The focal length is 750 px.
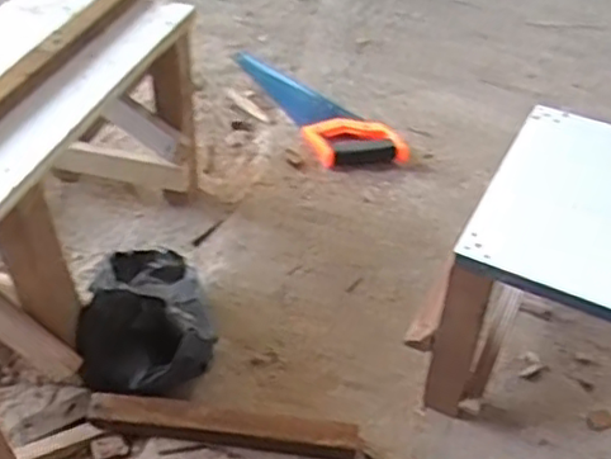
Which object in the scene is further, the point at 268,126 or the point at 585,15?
the point at 585,15

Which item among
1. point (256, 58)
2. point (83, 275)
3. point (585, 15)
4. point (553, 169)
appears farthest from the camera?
point (585, 15)

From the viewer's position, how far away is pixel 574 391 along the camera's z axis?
0.808 metres

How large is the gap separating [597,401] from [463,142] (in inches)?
19.61

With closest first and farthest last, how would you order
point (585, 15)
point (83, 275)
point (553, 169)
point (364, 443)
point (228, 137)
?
point (364, 443)
point (553, 169)
point (83, 275)
point (228, 137)
point (585, 15)

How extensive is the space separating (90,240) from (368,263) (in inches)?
13.96

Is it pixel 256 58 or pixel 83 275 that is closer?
pixel 83 275

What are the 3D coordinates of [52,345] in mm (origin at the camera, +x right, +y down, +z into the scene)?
(-249, 114, 739)

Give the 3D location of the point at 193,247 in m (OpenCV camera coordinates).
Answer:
(-0.144, 0.024, 0.969)

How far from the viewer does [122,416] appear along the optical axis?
72.6 cm

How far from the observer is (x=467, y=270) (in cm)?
64.7

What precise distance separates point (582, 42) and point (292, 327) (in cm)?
91.9

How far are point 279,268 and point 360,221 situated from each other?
0.453ft

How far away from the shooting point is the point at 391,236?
979 millimetres

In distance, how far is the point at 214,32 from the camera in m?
1.380

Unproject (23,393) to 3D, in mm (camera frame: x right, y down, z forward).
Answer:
(-296, 172, 789)

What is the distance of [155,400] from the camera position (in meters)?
0.736

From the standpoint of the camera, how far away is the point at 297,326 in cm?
86.2

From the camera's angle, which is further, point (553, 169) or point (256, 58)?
point (256, 58)

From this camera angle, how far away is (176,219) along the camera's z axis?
1011 millimetres

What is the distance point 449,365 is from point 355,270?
216 millimetres

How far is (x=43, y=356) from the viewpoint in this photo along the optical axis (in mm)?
742

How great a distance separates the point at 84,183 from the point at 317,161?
32.8 centimetres
